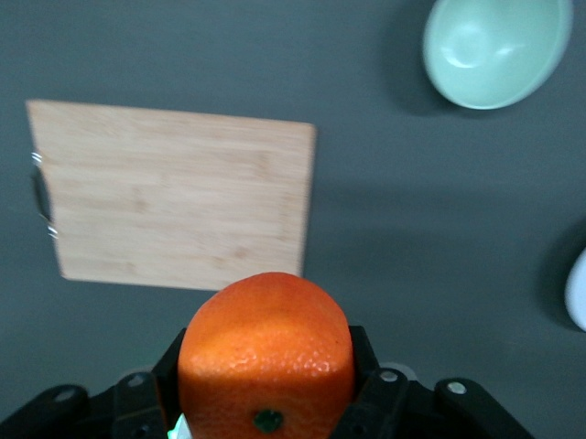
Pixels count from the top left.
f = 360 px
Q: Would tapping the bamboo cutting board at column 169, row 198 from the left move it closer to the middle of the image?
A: Yes.
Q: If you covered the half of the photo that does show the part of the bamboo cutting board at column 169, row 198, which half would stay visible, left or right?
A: Right.
